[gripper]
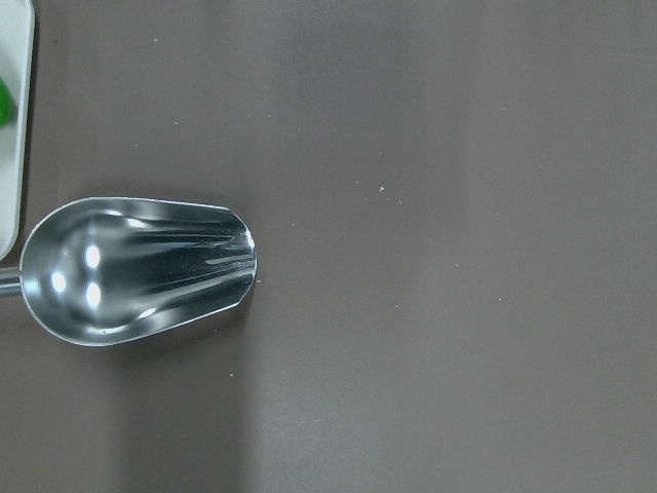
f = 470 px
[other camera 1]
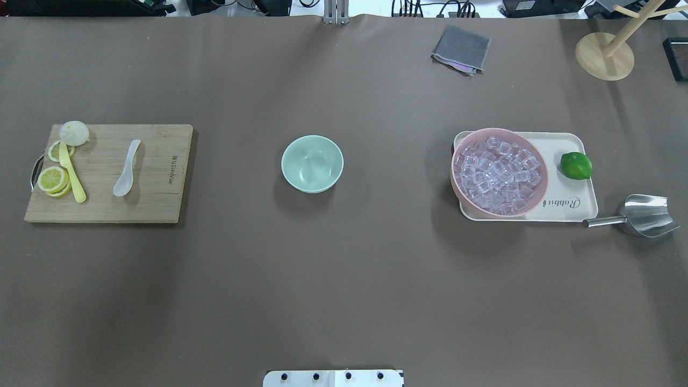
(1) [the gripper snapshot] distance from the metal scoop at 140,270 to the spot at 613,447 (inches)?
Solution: 14.5
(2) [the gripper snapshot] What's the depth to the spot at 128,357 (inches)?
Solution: 13.6
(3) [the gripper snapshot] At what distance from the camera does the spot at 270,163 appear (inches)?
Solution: 13.8
